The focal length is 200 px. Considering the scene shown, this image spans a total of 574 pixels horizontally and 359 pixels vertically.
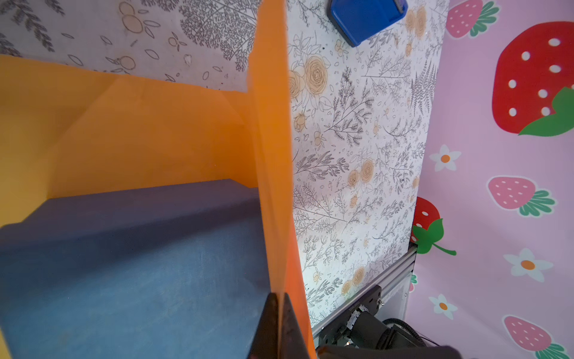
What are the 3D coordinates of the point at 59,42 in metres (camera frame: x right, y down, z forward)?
(-0.131, -0.082, 0.120)

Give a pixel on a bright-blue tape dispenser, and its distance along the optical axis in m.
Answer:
[366,15], 0.217 m

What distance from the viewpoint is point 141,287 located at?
0.105m

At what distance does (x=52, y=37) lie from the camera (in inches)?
4.66

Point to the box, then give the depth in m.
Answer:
(124, 264), 0.098 m

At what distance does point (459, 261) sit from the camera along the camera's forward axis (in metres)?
0.519

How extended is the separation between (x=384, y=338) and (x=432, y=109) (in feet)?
1.657

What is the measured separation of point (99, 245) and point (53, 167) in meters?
0.082

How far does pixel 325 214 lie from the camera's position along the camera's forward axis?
0.305m

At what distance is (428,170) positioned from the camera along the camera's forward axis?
53.8 centimetres

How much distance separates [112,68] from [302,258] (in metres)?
0.277

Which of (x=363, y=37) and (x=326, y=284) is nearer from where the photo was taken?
(x=363, y=37)

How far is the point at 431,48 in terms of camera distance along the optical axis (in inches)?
15.84

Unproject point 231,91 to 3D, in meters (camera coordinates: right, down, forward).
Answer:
(-0.044, -0.084, 0.185)

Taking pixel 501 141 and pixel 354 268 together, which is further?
pixel 501 141

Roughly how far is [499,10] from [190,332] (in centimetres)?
70.4

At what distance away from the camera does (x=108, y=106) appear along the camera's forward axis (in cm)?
13.9

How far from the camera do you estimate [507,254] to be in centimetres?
44.5

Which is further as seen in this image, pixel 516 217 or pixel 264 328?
pixel 516 217

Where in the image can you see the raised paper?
(270,156)
